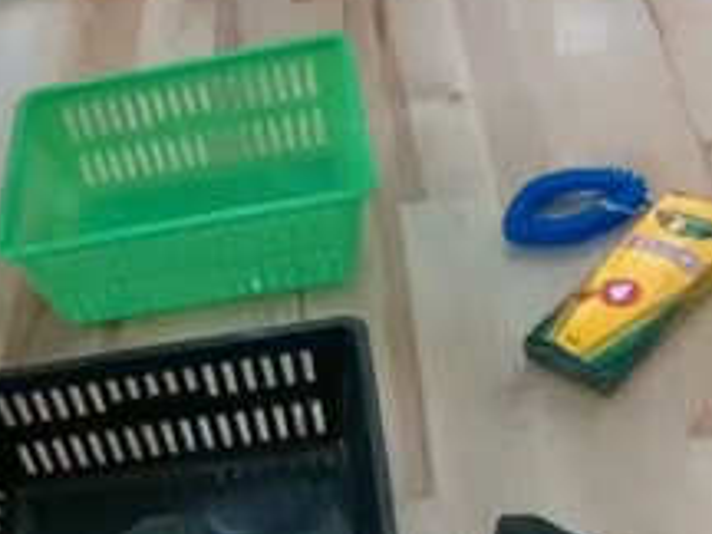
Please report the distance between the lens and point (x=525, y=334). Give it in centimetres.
42.0 centimetres
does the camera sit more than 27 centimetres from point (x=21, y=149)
Yes
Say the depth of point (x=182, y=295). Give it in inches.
17.4 inches
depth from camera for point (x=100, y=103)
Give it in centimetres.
49.0 centimetres
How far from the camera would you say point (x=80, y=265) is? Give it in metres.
0.417 metres
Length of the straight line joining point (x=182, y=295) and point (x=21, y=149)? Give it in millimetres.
98 millimetres
